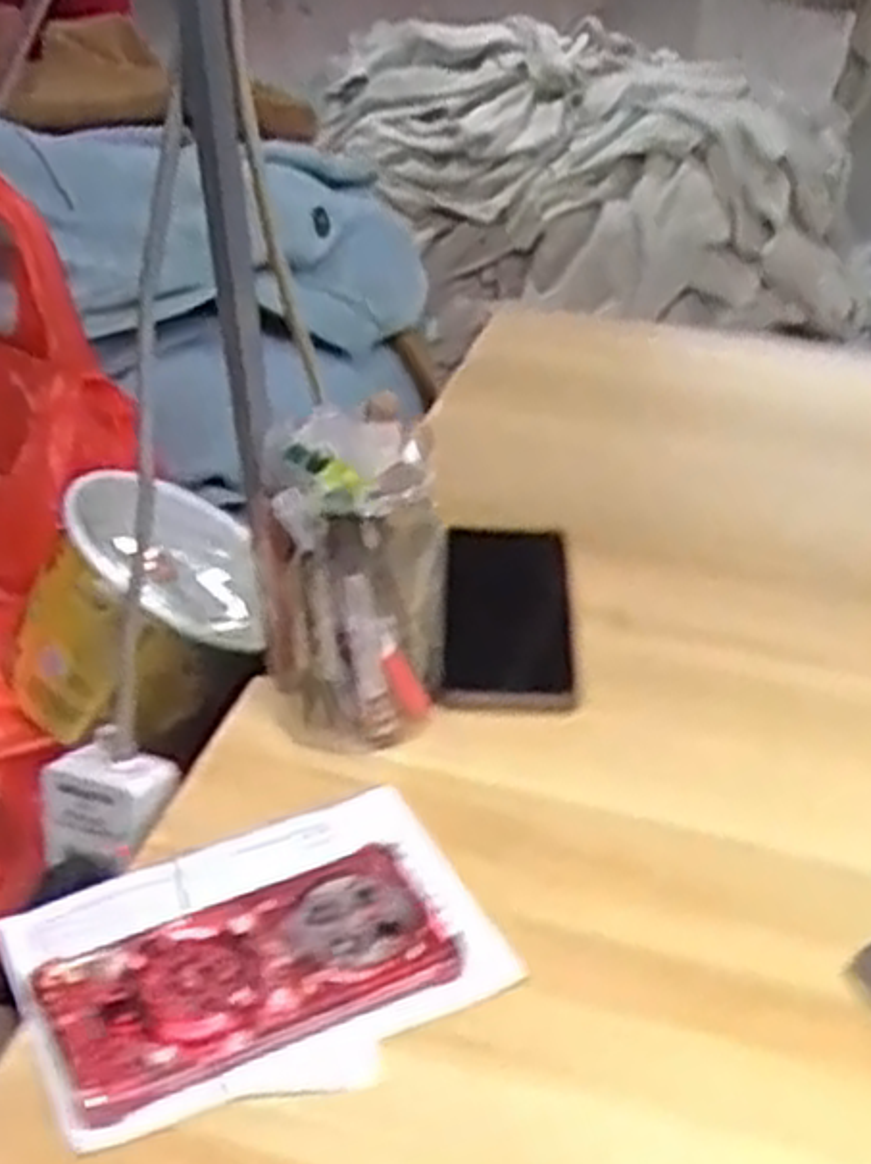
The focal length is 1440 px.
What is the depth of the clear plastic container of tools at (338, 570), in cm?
70.9
